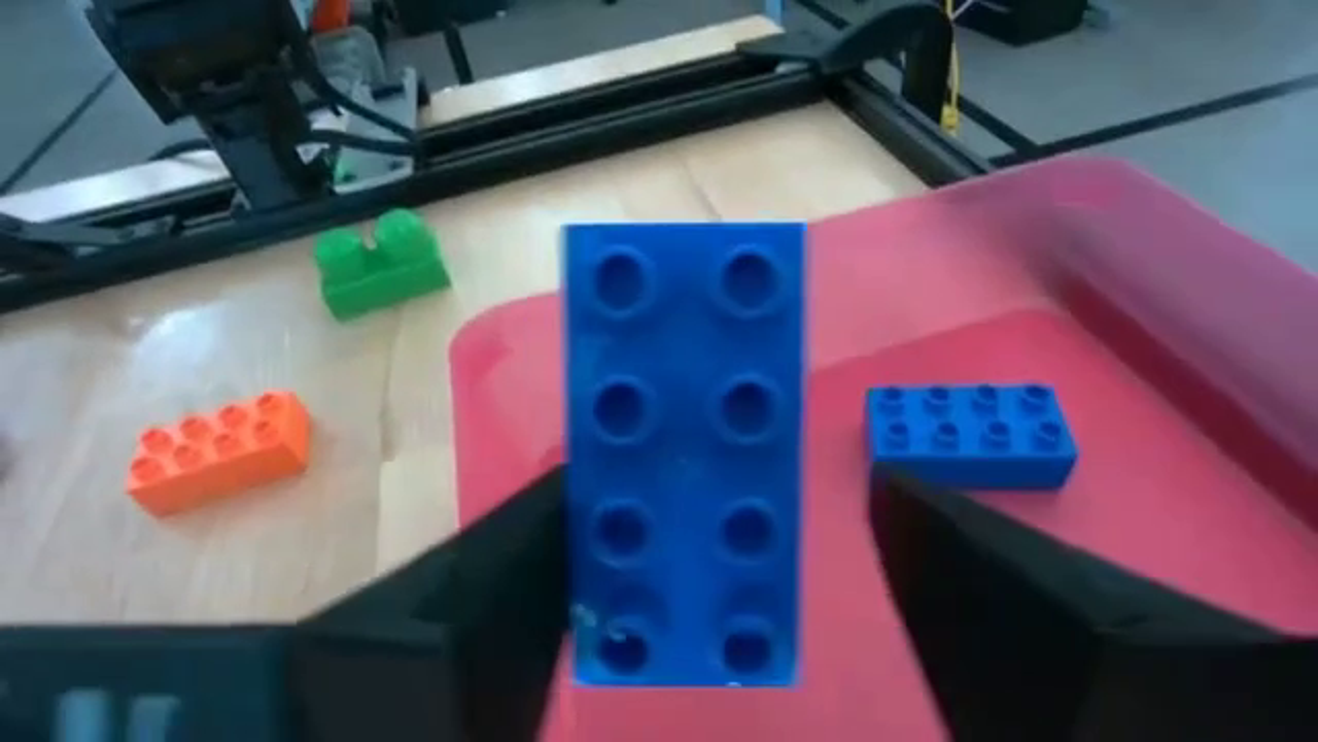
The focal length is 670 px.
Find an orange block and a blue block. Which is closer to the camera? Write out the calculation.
Orange block: pixel (235, 450), depth ≈ 26.9 cm
Blue block: pixel (684, 312), depth ≈ 8.4 cm
Comparison: 8.4 < 26.9
Closer: blue block
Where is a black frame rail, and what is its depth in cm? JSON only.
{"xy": [71, 256], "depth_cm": 40.3}
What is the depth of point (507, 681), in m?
0.07
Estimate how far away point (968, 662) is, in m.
0.08
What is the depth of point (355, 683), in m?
0.04
